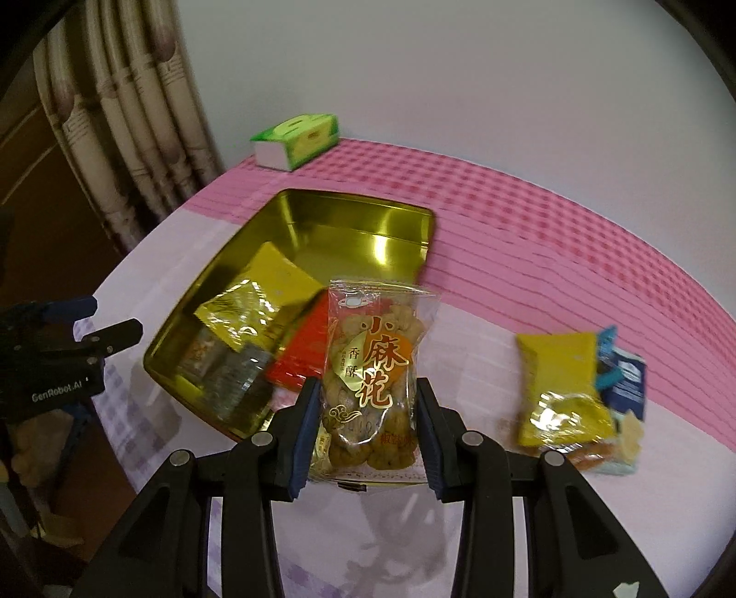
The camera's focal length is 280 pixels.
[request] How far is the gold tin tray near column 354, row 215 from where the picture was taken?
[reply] 28.4cm
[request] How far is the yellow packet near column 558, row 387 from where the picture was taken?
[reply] 15.9cm
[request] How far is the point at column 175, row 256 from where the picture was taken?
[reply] 31.5cm
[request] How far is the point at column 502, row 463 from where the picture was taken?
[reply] 6.2cm
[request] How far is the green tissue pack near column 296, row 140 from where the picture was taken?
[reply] 38.0cm
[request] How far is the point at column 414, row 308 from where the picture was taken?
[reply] 13.3cm
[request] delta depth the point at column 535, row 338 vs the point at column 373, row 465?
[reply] 10.7cm
